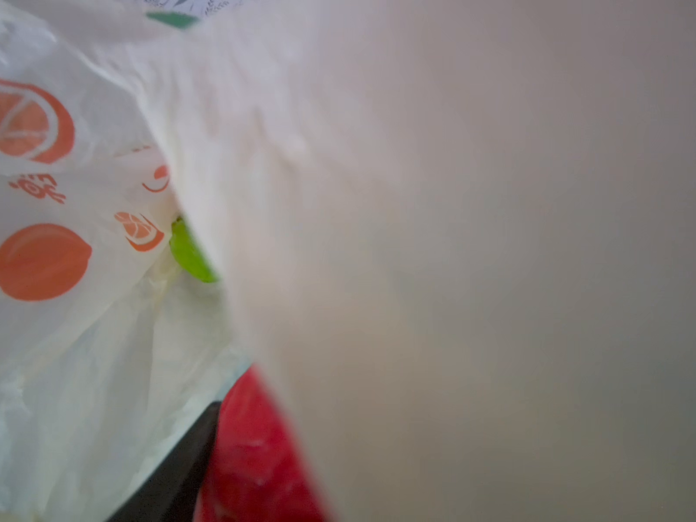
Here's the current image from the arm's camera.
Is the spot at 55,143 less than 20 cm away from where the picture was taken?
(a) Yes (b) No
a
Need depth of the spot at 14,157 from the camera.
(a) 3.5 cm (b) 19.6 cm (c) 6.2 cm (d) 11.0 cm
d
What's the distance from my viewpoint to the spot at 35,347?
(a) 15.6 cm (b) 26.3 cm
a
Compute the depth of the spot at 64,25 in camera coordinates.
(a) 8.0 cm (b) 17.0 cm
a
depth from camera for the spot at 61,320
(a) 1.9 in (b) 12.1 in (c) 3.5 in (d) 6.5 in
d
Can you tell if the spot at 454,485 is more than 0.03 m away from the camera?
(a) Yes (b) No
a
